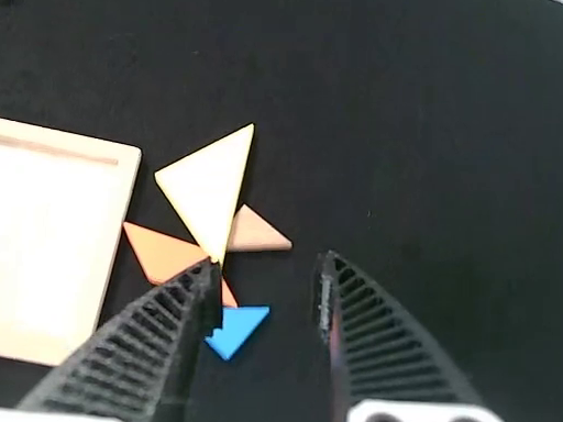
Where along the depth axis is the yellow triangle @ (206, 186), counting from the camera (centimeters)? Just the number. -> 27.9
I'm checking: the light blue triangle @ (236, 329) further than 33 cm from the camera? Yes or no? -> No
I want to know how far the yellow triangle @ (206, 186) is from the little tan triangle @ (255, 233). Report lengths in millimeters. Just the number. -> 38
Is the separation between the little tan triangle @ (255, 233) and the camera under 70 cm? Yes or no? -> Yes
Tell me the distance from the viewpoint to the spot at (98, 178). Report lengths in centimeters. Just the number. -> 26.5
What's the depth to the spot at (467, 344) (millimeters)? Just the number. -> 288
